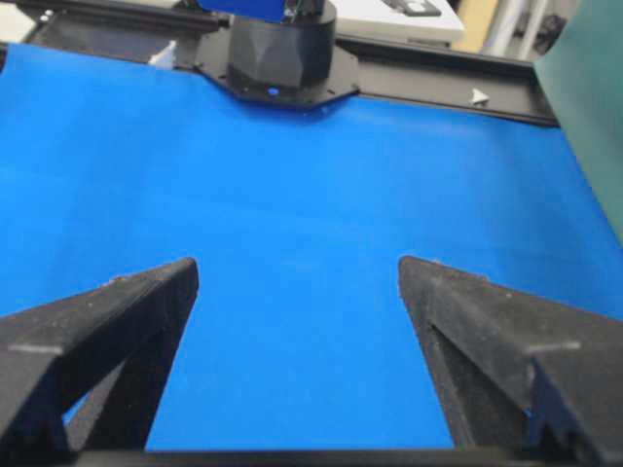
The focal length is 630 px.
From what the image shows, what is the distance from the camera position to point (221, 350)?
456mm

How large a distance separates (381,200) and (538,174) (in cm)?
20.7

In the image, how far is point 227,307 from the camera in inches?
19.23

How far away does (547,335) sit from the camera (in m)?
0.092

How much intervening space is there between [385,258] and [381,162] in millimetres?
150

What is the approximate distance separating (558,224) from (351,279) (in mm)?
248

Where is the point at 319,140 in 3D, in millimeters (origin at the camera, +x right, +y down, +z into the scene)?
(14, -111, 689)

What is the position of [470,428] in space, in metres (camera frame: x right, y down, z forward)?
(0.032, 0.036, 0.122)

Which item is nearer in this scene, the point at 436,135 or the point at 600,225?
the point at 600,225

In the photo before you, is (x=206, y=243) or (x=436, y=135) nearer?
(x=206, y=243)

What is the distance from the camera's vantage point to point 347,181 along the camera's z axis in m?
0.640

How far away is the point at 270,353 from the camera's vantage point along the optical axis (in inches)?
18.18

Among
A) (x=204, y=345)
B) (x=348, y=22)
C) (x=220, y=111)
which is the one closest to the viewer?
(x=204, y=345)

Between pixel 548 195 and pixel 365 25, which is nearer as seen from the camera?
pixel 548 195

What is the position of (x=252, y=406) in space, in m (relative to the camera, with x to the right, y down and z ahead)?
(-0.036, 0.110, 0.426)

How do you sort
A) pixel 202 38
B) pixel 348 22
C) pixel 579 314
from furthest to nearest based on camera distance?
pixel 348 22
pixel 202 38
pixel 579 314

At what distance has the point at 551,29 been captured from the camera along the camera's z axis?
289.6 centimetres

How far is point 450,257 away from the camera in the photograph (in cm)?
57.5

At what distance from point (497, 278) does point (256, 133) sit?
11.53 inches

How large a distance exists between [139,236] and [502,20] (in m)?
2.434

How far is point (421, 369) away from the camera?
18.65 inches

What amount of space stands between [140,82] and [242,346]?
15.46 inches

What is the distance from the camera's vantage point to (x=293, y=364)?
458 mm
